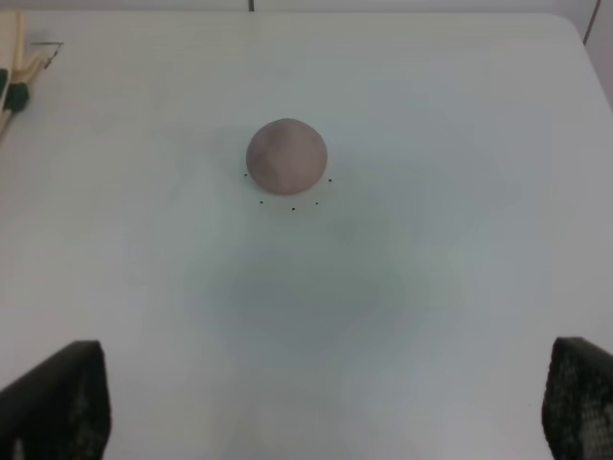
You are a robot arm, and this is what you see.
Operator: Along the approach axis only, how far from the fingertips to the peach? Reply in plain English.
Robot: About 14.4 inches, forward only.
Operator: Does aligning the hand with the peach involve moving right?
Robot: no
